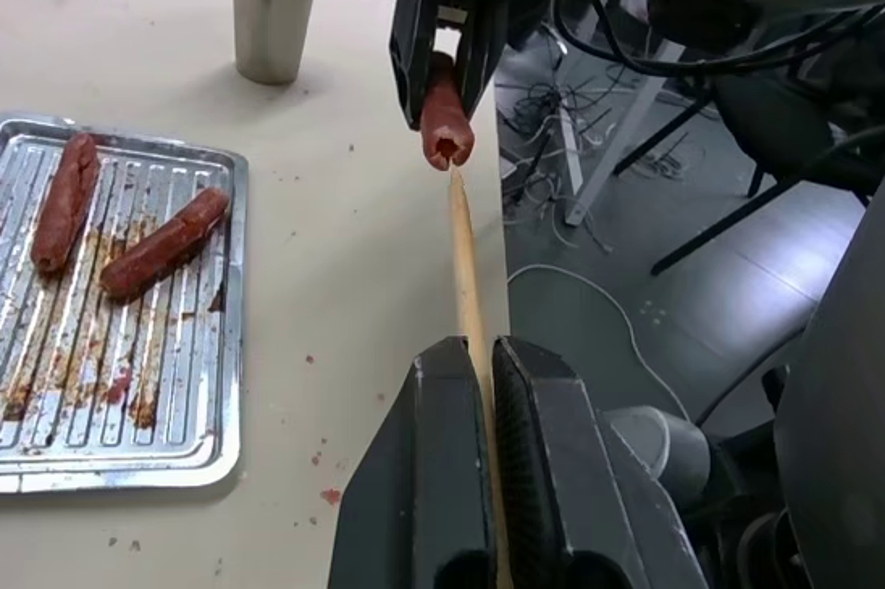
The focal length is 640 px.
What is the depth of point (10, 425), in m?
0.242
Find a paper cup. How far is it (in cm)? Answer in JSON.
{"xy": [273, 13], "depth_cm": 43.1}
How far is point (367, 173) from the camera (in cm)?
41.3
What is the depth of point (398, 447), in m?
0.072
